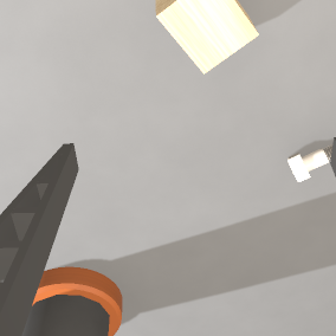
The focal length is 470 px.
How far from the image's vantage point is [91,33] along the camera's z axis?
290 mm

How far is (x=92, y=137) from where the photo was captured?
13.23 inches

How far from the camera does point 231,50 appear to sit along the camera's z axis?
0.264m

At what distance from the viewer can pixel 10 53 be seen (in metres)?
0.297

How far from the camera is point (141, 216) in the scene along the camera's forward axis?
0.382 metres

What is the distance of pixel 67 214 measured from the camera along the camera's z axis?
0.377 m

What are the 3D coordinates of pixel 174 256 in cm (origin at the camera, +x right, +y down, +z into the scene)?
(0.6, 7.4, 41.0)

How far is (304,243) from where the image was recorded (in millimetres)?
409

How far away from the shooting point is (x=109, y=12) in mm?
283

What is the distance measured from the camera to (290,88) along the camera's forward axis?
1.043 feet
